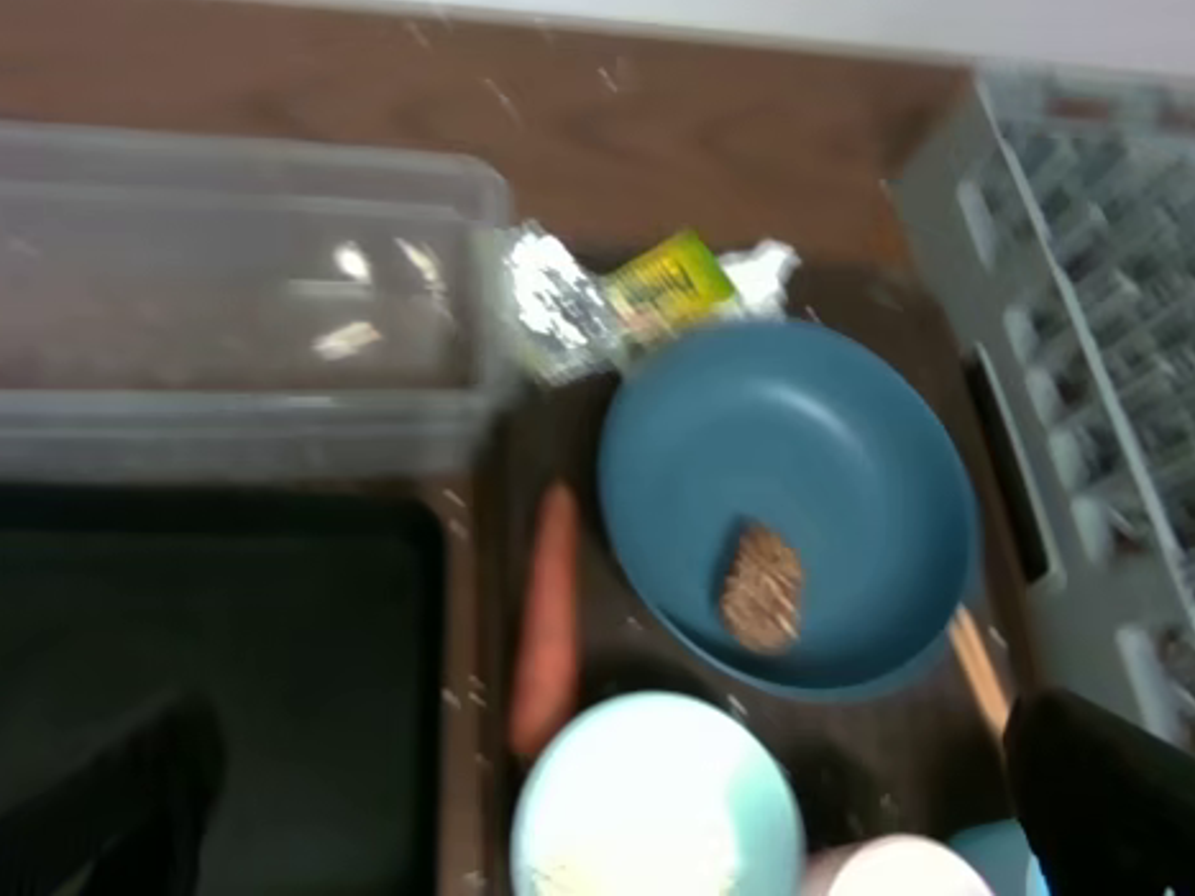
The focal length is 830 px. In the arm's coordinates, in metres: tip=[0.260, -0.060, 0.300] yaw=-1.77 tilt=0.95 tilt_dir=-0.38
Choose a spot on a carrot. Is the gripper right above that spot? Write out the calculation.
Carrot: at (546, 664)
Where the gripper would land: (445, 821)
Error right in the image ≈ 0.037 m
Error up in the image ≈ 0.065 m
Image right, in the arm's axes = (cos(yaw), sin(yaw)) = (cos(-1.77), sin(-1.77)) = (-0.198, -0.980)
Image up, in the arm's axes = (-sin(yaw), cos(yaw)) = (0.980, -0.198)
Move = error right × image right + error up × image up = 0.037 × (-0.198, -0.980) + 0.065 × (0.980, -0.198) = (0.056, -0.049) m
Goal = tip + move = (0.260, -0.060) + (0.056, -0.049) = (0.316, -0.109) m
Length of the move = √(0.056² + (-0.049)²) = 0.074 m
Lined up (within 0.02 m)? 0.074 ≥ 0.02, so no
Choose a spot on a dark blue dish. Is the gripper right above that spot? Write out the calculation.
Dark blue dish: at (774, 431)
Where the gripper would land: (445, 821)
Error right in the image ≈ 0.165 m
Error up in the image ≈ 0.206 m
Image right, in the arm's axes = (cos(yaw), sin(yaw)) = (cos(-1.77), sin(-1.77)) = (-0.198, -0.980)
Image up, in the arm's axes = (-sin(yaw), cos(yaw)) = (0.980, -0.198)
Move = error right × image right + error up × image up = 0.165 × (-0.198, -0.980) + 0.206 × (0.980, -0.198) = (0.169, -0.202) m
Goal = tip + move = (0.260, -0.060) + (0.169, -0.202) = (0.429, -0.262) m
Length of the move = √(0.169² + (-0.202)²) = 0.263 m
Lined up (within 0.02 m)? 0.263 ≥ 0.02, so no
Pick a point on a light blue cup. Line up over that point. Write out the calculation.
Light blue cup: at (658, 792)
Where the gripper would land: (445, 821)
Error right in the image ≈ 0.091 m
Error up in the image ≈ 0.012 m
Image right, in the arm's axes = (cos(yaw), sin(yaw)) = (cos(-1.77), sin(-1.77)) = (-0.198, -0.980)
Image up, in the arm's axes = (-sin(yaw), cos(yaw)) = (0.980, -0.198)
Move = error right × image right + error up × image up = 0.091 × (-0.198, -0.980) + 0.012 × (0.980, -0.198) = (-0.006, -0.092) m
Goal = tip + move = (0.260, -0.060) + (-0.006, -0.092) = (0.254, -0.152) m
Length of the move = √((-0.006)² + (-0.092)²) = 0.092 m
Lined up to begin with (within 0.02 m)? 0.092 ≥ 0.02, so no
